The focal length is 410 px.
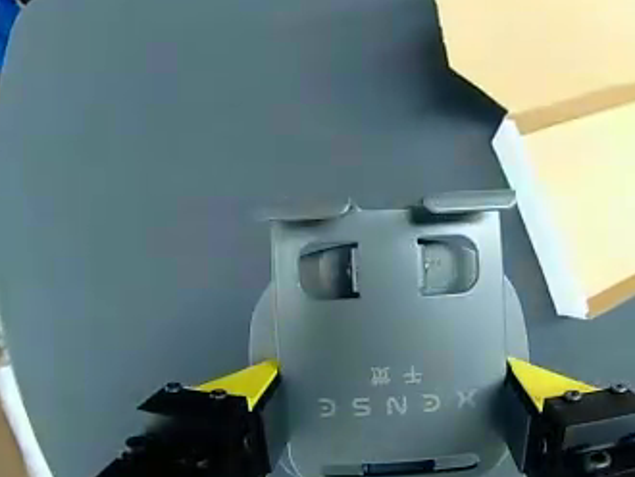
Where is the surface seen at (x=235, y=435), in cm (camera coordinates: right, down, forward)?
(-1.9, 4.1, 7.7)

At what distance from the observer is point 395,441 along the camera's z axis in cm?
9.1

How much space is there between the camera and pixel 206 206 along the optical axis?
302 mm

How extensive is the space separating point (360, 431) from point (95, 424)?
31.8 cm

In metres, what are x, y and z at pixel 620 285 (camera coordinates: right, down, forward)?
(0.216, 0.038, 0.233)

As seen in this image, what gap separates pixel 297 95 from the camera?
30.3 centimetres

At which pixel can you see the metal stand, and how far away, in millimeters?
[389,314], 87 millimeters

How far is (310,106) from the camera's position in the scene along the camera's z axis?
0.983 feet

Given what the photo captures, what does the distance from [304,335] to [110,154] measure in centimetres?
31.3

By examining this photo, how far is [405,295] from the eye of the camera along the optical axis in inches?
3.41

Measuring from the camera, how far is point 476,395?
89 millimetres

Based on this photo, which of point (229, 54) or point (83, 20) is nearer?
point (229, 54)

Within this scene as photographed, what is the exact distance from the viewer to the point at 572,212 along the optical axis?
252 mm

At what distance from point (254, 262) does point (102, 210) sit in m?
0.15

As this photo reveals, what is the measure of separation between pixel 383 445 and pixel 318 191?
0.711 feet

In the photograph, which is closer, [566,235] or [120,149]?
[566,235]

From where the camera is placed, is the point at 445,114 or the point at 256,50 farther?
the point at 256,50

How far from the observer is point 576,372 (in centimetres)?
23.8
